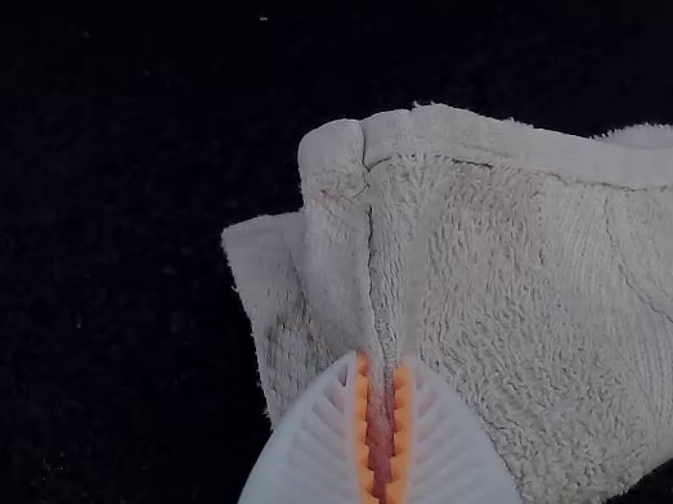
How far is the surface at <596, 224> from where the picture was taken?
16.3cm
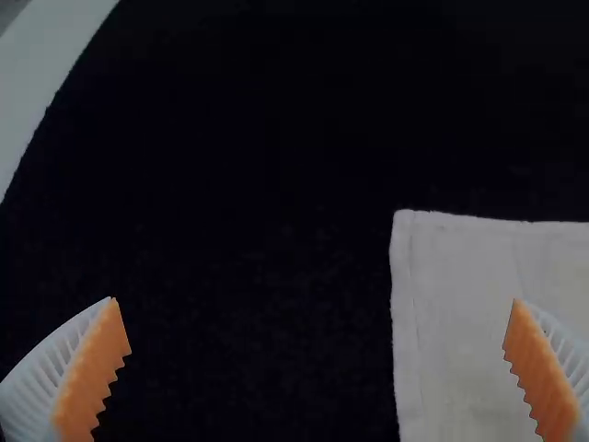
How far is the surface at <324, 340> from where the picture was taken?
26.7cm
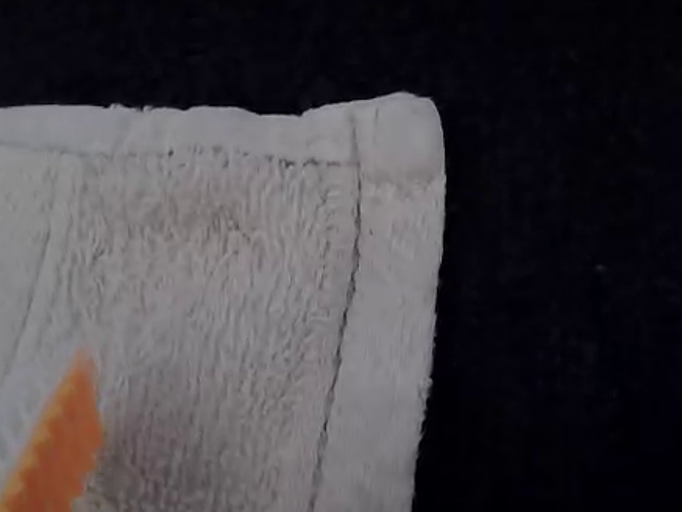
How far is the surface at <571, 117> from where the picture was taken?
13.4cm
